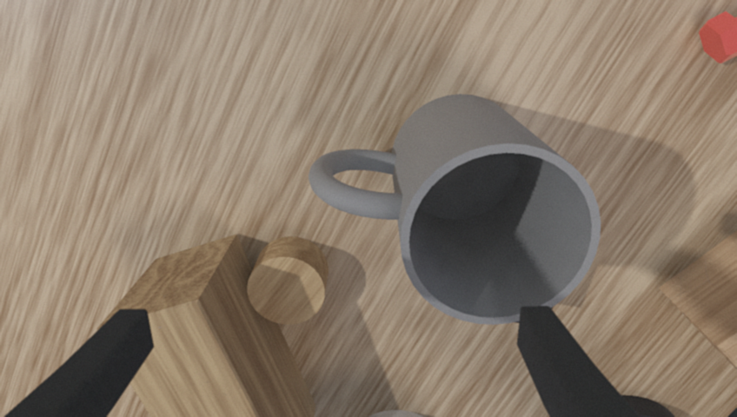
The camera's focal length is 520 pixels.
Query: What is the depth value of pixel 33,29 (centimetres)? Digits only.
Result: 24.7
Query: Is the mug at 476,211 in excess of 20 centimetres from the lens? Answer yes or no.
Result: Yes
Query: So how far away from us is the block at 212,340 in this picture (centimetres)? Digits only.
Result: 22.8
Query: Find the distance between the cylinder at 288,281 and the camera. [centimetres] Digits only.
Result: 26.8
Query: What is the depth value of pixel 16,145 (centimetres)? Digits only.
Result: 26.8
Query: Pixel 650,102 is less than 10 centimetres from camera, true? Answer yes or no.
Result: No
